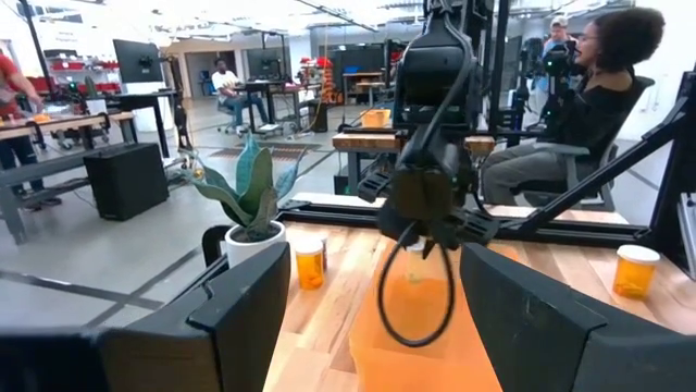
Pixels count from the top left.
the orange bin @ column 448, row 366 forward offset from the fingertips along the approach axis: 16.0 centimeters
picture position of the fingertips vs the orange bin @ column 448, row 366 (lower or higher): Higher
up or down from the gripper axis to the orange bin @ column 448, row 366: Down
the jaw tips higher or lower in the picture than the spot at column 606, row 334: Higher
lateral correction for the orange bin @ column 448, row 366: Right
